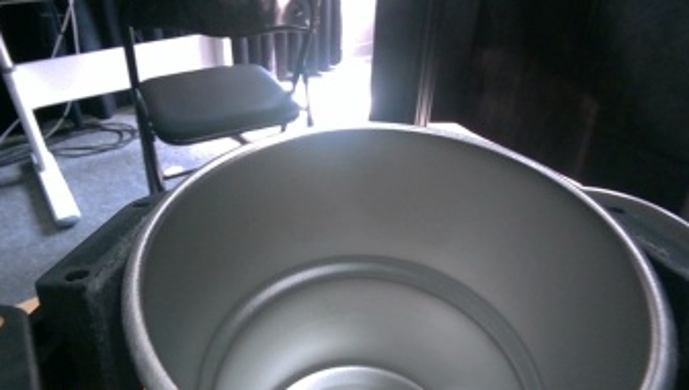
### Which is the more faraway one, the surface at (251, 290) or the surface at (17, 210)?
the surface at (17, 210)

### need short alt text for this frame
Round metal container close up, room behind

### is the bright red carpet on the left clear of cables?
The carpet is blue-gray, not red, and there are cables lying on it.

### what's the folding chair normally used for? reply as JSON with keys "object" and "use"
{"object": "folding chair", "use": "sitting on"}

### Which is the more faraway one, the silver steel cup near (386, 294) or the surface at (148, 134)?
the surface at (148, 134)

